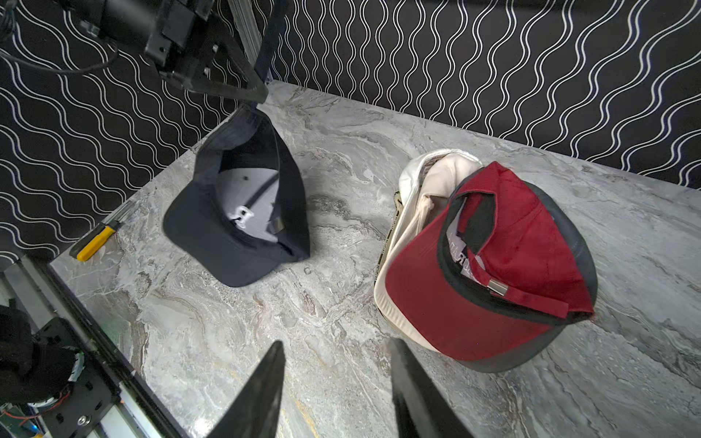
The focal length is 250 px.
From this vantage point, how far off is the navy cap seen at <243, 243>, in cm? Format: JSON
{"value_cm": 36.1}
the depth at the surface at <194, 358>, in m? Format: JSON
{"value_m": 0.362}
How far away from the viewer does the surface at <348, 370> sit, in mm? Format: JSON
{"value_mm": 337}
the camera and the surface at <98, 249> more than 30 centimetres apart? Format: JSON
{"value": true}
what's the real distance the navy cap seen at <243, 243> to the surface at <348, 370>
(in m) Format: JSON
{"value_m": 0.223}
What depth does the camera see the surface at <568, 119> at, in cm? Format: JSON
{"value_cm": 48.5}
